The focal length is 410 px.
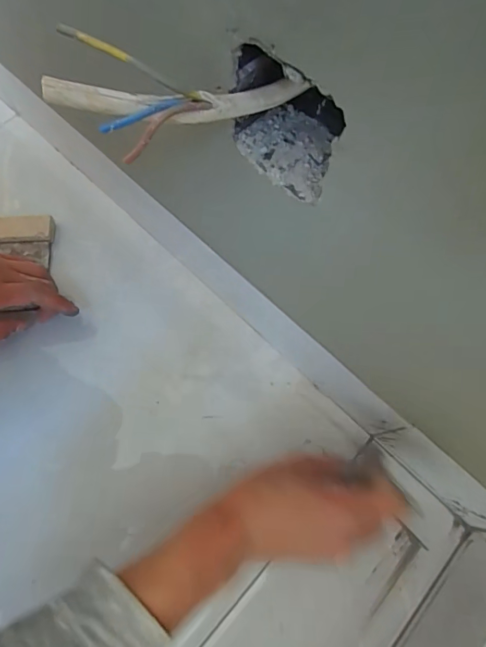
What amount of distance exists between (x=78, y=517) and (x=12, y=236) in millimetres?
316

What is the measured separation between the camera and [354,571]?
374mm

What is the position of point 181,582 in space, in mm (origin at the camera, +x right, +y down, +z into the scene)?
(-39, 167, 263)

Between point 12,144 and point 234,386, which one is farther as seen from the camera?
point 12,144

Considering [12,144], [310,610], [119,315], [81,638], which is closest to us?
[81,638]

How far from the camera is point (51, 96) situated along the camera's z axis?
18.3cm

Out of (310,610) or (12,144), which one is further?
(12,144)

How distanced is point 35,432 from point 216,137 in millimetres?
332

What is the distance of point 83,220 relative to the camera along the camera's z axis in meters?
0.494

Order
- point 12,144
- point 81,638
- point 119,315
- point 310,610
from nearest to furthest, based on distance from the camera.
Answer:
1. point 81,638
2. point 310,610
3. point 119,315
4. point 12,144

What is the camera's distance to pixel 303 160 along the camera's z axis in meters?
0.230

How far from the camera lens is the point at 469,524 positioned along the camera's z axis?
38.5 cm

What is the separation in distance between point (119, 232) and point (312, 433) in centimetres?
31.9

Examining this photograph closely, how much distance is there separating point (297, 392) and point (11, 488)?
29.5cm

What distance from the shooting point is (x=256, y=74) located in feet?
0.655

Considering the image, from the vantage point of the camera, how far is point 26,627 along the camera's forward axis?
24.8 cm

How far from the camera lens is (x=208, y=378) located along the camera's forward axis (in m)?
0.437

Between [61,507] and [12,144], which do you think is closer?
[61,507]

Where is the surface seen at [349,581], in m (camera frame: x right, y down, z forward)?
(0.098, 0.237, 0.375)

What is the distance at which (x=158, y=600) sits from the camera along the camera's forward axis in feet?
0.840

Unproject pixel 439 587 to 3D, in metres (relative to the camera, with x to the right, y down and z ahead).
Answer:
(0.175, 0.236, 0.364)

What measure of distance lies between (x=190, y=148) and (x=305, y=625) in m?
0.432

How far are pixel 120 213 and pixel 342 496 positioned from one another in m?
0.399
